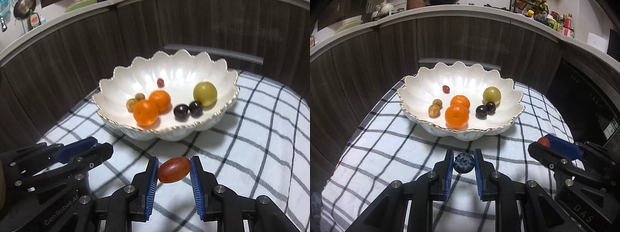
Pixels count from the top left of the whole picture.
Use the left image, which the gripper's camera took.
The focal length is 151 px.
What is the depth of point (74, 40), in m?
0.66
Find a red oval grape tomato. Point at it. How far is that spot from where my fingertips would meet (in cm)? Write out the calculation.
Where the fingertips would meet: pixel (174, 162), depth ≈ 12.9 cm
Red oval grape tomato: pixel (173, 169), depth ≈ 10.9 cm
Ahead = object depth − fingertip depth = 10.9 − 12.9 = -2.0 cm
Right of the fingertips ≈ -0.1 cm
Down from the fingertips ≈ 0.0 cm
Straight-line distance = √(ahead² + right² + down²) = √((-2.0)² + (-0.1)² + 0.0²) = 2.0 cm
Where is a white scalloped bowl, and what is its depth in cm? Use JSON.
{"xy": [127, 79], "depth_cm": 35.2}
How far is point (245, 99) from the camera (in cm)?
30.1
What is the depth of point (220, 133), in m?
0.25
